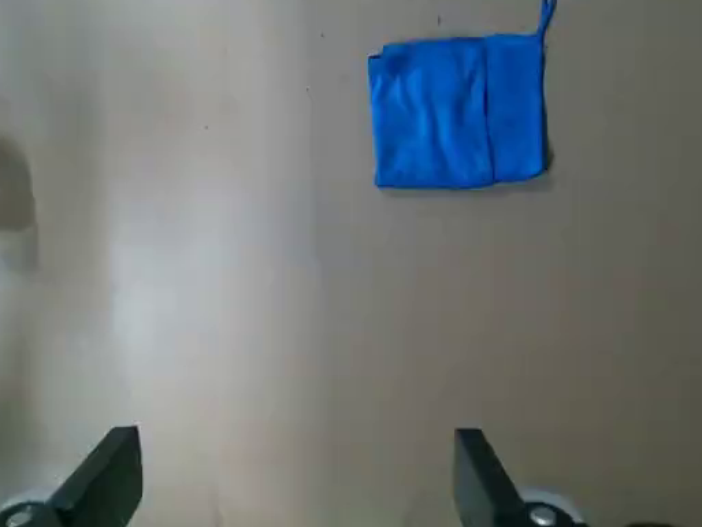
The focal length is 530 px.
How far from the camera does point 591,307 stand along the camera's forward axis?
57.4 centimetres

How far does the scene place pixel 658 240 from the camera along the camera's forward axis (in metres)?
0.55

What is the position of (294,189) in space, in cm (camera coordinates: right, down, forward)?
(-6.1, -8.0, 56.8)

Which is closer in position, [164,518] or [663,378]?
[663,378]

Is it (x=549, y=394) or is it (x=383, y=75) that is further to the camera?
(x=549, y=394)

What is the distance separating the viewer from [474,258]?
1.873ft

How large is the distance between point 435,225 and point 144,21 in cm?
37.6

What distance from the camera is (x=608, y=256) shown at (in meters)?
0.56

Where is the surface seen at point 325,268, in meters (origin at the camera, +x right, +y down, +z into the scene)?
(-0.029, 0.006, 0.584)

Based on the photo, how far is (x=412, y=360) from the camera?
60.0 cm

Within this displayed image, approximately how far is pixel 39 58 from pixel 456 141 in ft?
1.51

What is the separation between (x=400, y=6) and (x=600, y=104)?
222mm

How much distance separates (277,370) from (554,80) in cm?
42.9

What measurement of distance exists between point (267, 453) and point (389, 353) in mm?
195

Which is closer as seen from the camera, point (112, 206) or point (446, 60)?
point (446, 60)

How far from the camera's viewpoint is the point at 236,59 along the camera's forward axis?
1.781 feet

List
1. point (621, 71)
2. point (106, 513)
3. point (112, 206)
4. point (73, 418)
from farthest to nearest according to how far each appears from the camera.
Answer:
point (73, 418) → point (112, 206) → point (621, 71) → point (106, 513)

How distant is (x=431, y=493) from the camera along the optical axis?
0.63 meters

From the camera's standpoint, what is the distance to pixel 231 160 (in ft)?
1.86

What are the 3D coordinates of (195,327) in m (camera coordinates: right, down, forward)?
(-0.181, 0.074, 0.609)

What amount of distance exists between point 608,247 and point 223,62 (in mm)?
446

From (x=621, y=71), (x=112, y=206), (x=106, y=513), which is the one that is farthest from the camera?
(x=112, y=206)

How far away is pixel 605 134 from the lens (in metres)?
0.54
